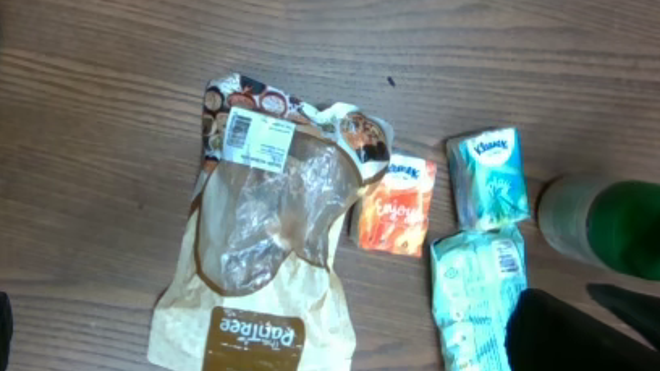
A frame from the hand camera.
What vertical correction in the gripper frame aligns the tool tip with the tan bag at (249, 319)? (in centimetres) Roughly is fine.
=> down: 22 cm
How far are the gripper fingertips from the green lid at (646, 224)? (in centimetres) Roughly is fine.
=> 37 cm
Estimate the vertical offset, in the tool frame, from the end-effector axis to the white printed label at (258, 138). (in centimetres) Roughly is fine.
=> down: 10 cm
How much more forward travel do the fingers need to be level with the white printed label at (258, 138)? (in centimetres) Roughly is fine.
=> 26 cm
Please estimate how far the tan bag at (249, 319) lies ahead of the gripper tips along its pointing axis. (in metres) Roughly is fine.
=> 0.21 m
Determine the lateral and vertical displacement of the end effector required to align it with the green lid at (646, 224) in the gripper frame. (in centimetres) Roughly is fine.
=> right: 26 cm, down: 14 cm
